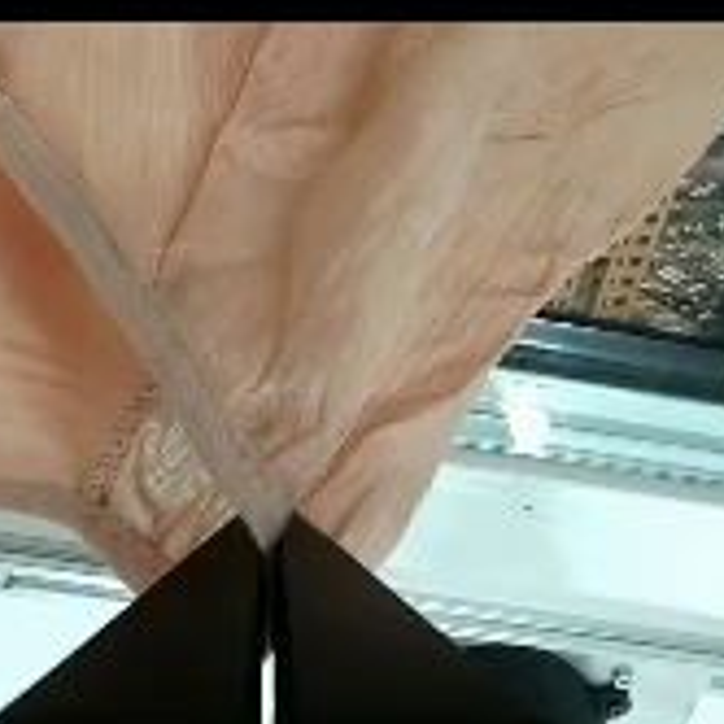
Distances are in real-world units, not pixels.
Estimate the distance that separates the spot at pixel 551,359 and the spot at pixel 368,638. 30.8 cm
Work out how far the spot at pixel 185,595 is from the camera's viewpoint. 12.3 cm
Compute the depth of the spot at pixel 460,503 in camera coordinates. 44.4 cm
